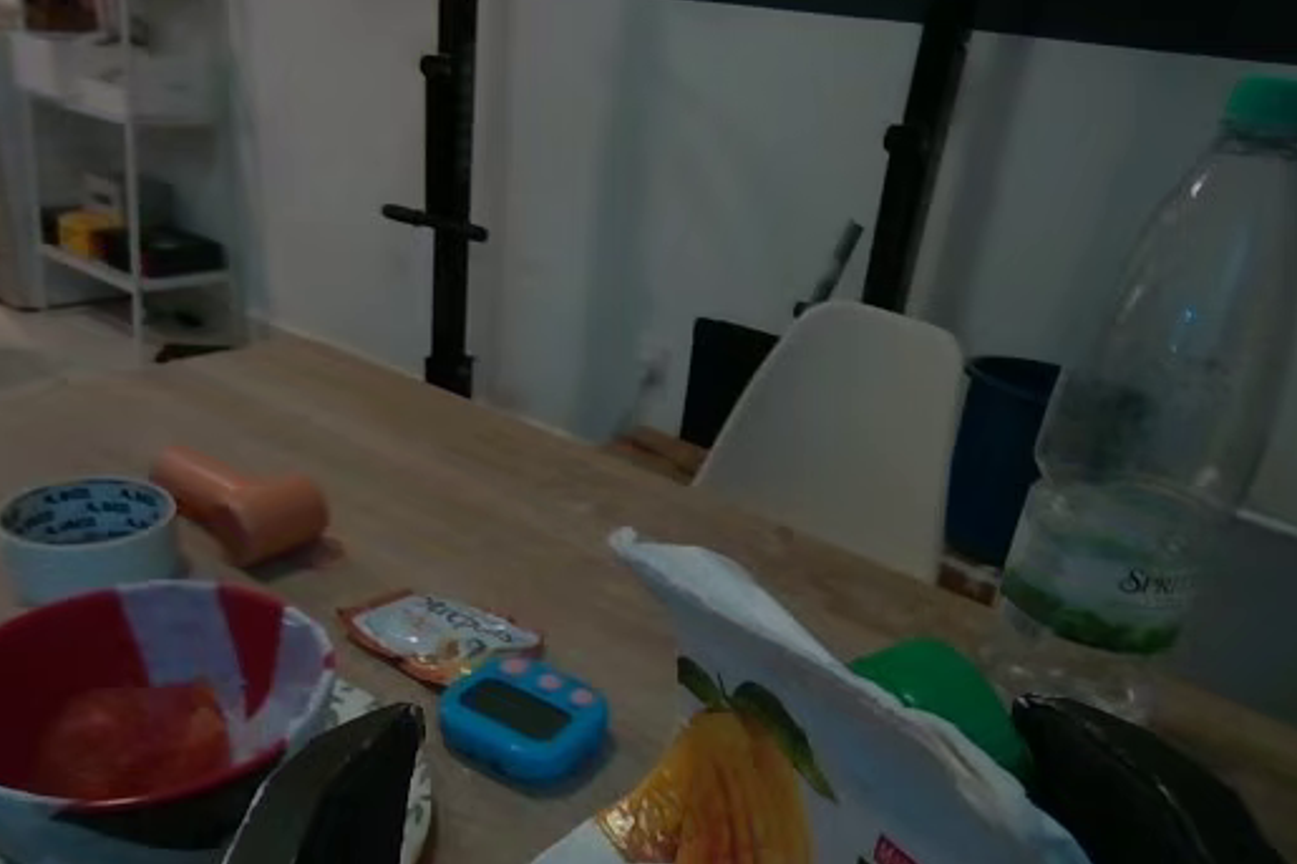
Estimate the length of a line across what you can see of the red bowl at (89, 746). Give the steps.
Physical size ≈ 12.4 cm
Edge pixels: (1, 852), (227, 584)
Apparent size = √((227 − 1)² + (852 − 584)²) = 351 px
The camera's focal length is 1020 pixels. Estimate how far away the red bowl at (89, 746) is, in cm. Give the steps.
Distance from the camera = focal length × physical size / apparent size = 1020 × 12.4 / 351 = 36.0 cm
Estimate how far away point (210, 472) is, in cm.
56.9
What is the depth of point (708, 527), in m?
0.67
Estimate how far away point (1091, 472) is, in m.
0.42
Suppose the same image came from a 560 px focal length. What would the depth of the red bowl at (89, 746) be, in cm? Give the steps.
Distance from the camera = focal length × physical size / apparent size = 560 × 12.4 / 351 = 19.8 cm
